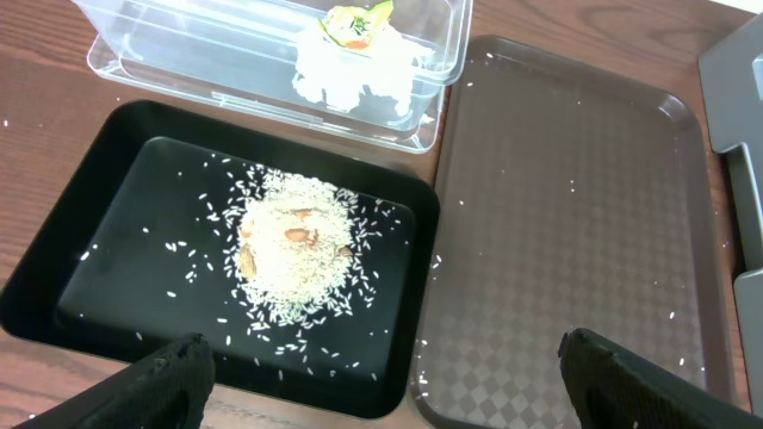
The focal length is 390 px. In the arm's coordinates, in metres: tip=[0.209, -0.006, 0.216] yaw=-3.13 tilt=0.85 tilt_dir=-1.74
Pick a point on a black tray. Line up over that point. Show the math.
Black tray: at (80, 305)
Where the gripper would land: (325, 361)
Gap right in the image ≈ -0.181 m
Gap up in the image ≈ 0.036 m
Image right, in the arm's axes = (cos(yaw), sin(yaw)) = (cos(-3.13), sin(-3.13)) = (-1.000, -0.012)
Image up, in the arm's axes = (-sin(yaw), cos(yaw)) = (0.012, -1.000)
Move = gap right * image right + gap up * image up = -0.181 * (-1.000, -0.012) + 0.036 * (0.012, -1.000) = (0.181, -0.034) m
Target = tip + move = (0.209, -0.006) + (0.181, -0.034) = (0.390, -0.040) m
Distance to move = sqrt(0.181^2 + (-0.034)^2) = 0.184 m
Lined up before the move (within 0.02 m)? 0.184 >= 0.02, so no
